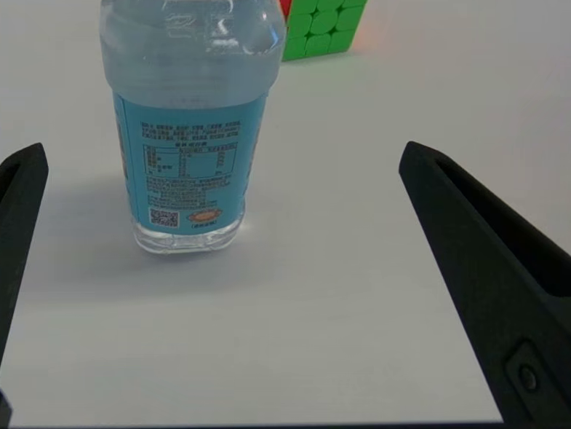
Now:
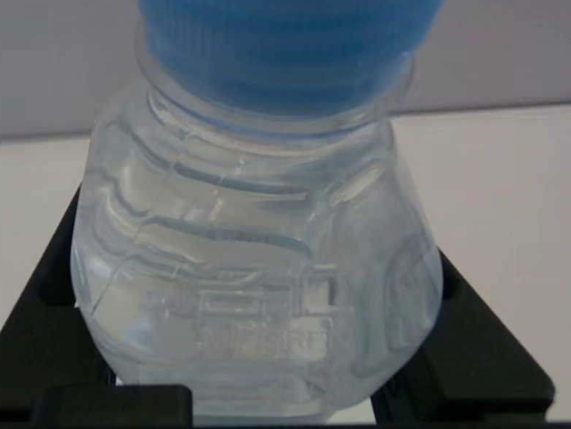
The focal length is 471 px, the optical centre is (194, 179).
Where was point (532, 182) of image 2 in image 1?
out of view
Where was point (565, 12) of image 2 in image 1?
out of view
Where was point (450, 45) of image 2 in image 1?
out of view
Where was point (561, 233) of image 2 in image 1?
out of view
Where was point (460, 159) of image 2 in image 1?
out of view
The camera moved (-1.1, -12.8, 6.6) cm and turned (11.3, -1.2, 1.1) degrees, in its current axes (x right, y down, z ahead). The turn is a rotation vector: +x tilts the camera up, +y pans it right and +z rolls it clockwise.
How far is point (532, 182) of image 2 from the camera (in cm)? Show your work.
In image 1: out of view, so can't triangulate
Depth by eye ≈ 38.2 cm
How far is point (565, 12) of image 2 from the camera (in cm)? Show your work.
In image 1: out of view, so can't triangulate
Depth by eye ≈ 38.9 cm
